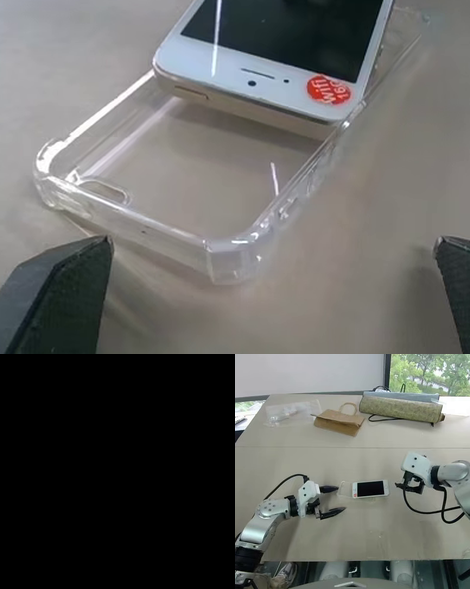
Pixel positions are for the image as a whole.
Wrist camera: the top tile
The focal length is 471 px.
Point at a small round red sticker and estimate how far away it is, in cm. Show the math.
Position in the image: (328, 91)
Edges: (306, 85), (350, 96)
Apparent size = √((350 - 306)² + (96 - 85)²) = 45 px
True size ≈ 1.2 cm
Distance from the camera = focal length × true size / apparent size = 471 × 1.2 / 45 = 12.6 cm
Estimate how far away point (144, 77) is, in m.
0.145
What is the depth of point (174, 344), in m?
0.096
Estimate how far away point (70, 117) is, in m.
0.133
